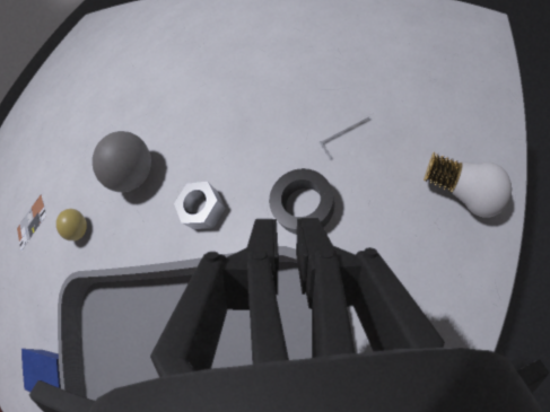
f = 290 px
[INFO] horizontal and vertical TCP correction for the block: Left: 0.26 metres, down: 0.20 metres.
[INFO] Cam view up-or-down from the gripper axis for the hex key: Up.
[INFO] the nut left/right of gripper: Left.
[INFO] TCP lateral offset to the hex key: Right: 0.06 metres.
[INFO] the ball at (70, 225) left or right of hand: Left.
